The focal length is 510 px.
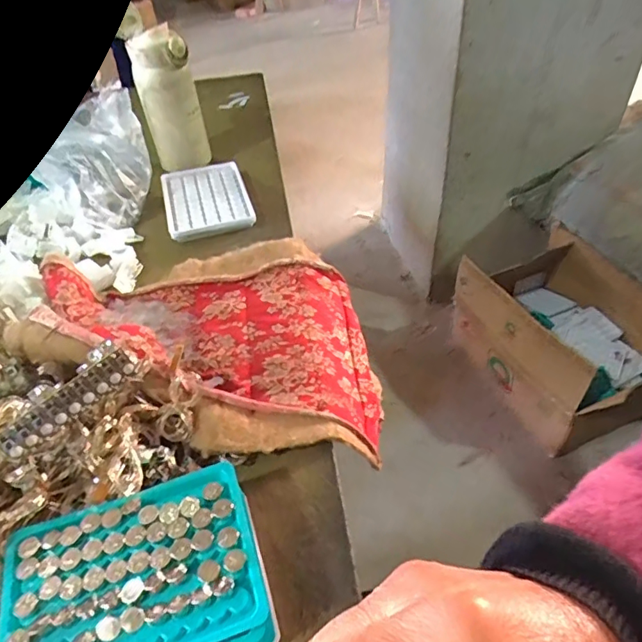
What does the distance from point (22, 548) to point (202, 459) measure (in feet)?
0.374

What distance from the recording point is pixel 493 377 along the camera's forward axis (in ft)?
3.990

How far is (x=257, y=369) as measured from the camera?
41.9 centimetres

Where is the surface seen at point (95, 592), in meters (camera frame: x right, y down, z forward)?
(-0.117, 0.141, 0.265)

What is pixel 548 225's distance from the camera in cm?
131.5

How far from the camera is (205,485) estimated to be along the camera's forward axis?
30.4 cm

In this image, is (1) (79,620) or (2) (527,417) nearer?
(1) (79,620)

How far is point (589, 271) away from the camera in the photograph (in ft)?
3.817

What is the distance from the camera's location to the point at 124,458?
32.3 centimetres

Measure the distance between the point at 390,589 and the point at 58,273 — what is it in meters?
0.391

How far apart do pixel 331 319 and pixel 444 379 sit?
33.25 inches

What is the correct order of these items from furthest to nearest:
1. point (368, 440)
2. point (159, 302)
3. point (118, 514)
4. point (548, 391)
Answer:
point (548, 391)
point (159, 302)
point (368, 440)
point (118, 514)

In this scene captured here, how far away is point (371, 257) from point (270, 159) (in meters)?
0.963

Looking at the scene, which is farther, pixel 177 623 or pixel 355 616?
pixel 177 623

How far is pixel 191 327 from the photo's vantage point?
0.460 meters

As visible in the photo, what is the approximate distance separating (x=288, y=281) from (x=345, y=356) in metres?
0.095

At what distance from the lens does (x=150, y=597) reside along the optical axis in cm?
26.3

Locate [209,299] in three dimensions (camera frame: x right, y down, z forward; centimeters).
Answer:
(-10.5, -2.0, 48.0)

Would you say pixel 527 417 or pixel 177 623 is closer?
pixel 177 623

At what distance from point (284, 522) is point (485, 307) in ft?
3.005

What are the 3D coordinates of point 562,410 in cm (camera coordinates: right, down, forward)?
(49.6, 18.3, 104.4)

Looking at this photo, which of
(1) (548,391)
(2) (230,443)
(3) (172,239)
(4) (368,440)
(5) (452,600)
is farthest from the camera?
(1) (548,391)

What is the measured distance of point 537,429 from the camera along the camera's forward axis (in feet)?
3.619
